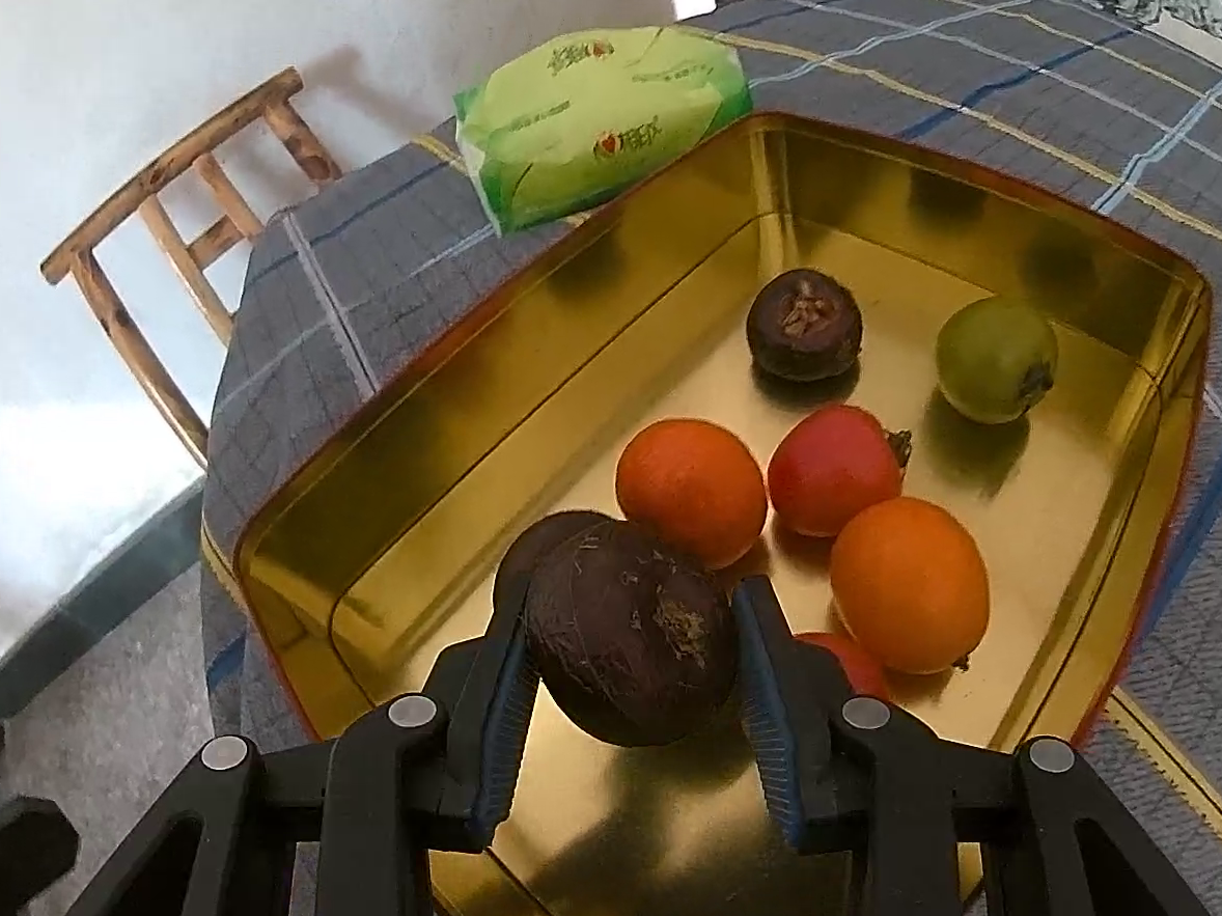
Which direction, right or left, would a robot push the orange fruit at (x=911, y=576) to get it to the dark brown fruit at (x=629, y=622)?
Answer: left
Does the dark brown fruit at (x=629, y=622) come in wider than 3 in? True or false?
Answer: False.
